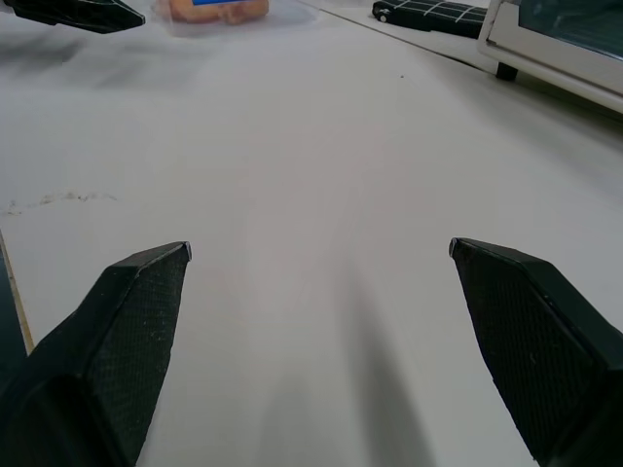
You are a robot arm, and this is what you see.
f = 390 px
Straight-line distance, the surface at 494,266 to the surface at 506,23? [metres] 0.321 m.
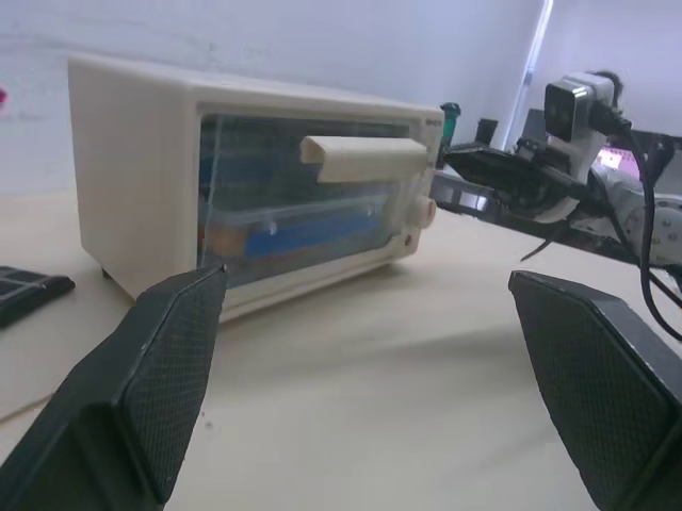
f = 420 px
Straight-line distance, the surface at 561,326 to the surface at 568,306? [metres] 0.005 m.
